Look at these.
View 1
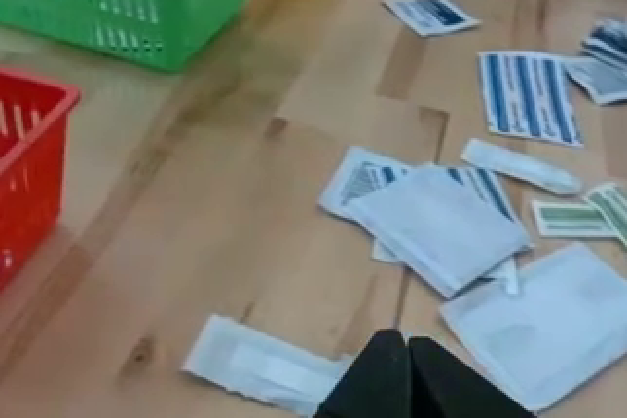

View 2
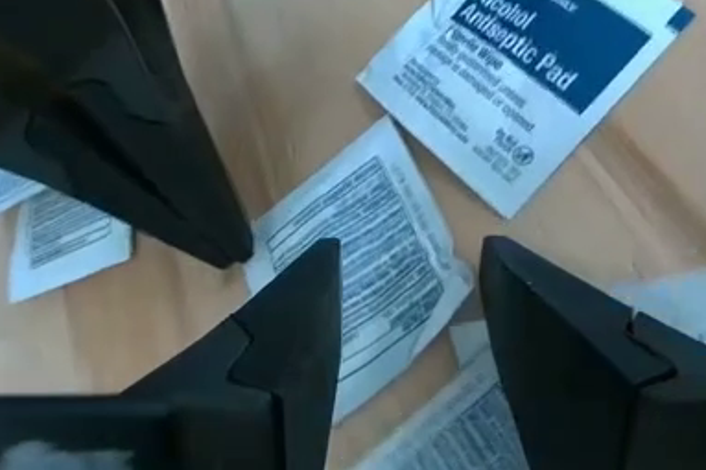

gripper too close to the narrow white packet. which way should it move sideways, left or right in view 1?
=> left
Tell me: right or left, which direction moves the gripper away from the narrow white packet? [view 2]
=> left
